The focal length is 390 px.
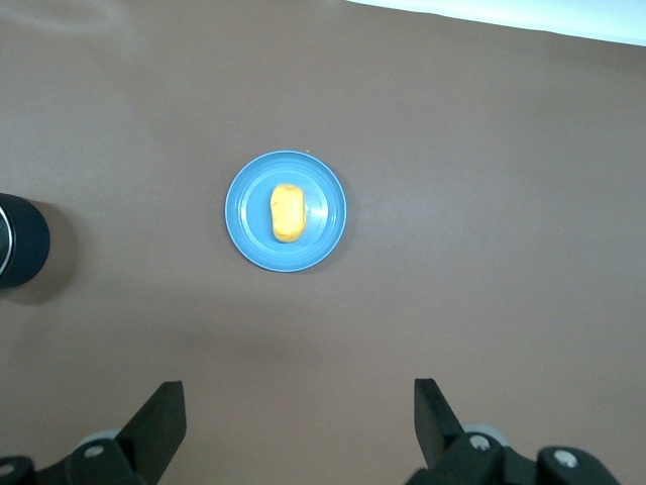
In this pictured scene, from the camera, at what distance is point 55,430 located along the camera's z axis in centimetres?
65.6

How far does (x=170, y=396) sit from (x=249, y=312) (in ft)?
1.74

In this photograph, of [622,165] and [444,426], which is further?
[622,165]

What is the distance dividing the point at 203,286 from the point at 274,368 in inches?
7.17

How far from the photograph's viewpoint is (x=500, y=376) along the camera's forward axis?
0.65m

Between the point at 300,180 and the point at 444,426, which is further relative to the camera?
the point at 300,180

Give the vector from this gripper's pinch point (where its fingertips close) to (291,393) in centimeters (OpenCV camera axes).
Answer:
(-4.7, 19.1, 49.2)

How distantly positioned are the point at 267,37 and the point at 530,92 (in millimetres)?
456

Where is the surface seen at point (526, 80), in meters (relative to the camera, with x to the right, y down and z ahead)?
(0.342, -0.278, 0.658)

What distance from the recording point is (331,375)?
0.66 meters

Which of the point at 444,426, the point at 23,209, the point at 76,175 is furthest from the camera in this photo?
the point at 76,175

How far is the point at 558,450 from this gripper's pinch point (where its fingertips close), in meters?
0.10

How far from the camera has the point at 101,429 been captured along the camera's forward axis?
2.152 feet

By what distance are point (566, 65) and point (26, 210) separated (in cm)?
92.6

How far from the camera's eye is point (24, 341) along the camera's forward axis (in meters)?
0.66

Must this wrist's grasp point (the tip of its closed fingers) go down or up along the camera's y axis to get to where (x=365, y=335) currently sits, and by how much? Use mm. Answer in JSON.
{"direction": "down", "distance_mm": 94}

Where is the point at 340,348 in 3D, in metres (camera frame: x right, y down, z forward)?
(0.026, 0.174, 0.656)

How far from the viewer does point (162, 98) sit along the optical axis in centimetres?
66.1

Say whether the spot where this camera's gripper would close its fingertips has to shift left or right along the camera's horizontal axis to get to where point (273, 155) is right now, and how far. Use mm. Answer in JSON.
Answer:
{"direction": "left", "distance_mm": 75}

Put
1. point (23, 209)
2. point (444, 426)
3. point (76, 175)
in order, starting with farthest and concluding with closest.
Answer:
point (76, 175) → point (23, 209) → point (444, 426)

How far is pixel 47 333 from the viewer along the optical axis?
659mm

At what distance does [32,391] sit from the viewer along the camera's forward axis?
65.8 cm

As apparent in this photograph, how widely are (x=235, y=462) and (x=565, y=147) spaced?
77.2 cm

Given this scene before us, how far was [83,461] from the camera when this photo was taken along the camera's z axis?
9.9cm

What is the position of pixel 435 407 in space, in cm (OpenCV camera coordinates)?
(3.5, 5.2, 12.3)

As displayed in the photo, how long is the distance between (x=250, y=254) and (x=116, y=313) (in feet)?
0.83

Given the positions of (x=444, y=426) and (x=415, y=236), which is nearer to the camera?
(x=444, y=426)
